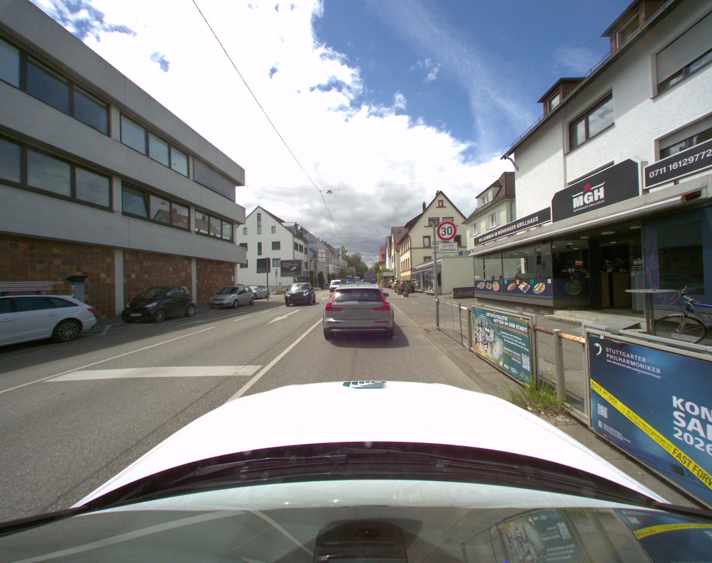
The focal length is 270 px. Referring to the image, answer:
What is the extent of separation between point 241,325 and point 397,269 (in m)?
44.9

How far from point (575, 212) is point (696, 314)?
412 centimetres

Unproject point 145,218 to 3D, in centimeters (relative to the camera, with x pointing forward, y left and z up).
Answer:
(1524, 1232, 346)

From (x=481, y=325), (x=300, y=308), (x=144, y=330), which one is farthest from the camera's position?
(x=300, y=308)

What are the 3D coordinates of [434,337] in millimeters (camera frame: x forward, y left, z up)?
(6864, -1898, -1472)

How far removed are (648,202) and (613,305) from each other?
4.51 metres

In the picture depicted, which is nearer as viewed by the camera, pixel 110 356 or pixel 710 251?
pixel 710 251

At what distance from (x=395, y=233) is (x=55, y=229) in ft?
165

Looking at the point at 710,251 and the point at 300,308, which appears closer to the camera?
the point at 710,251

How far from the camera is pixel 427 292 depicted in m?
24.6

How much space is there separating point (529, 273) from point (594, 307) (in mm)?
5790

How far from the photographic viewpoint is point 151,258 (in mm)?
15573

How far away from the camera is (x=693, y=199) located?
5.10 meters

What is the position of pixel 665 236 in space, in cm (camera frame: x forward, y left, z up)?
(565, -647, 90)

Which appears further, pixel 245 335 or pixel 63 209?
pixel 63 209

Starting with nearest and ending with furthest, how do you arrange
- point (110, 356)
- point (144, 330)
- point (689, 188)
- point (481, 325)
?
point (481, 325)
point (689, 188)
point (110, 356)
point (144, 330)

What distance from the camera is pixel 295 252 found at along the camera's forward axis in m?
52.6

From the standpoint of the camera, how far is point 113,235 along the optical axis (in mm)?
12812

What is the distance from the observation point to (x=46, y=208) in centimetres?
1036

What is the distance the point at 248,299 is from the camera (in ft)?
63.3

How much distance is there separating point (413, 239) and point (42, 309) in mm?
34475

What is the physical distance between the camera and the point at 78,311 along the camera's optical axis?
324 inches

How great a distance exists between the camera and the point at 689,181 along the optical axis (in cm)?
509
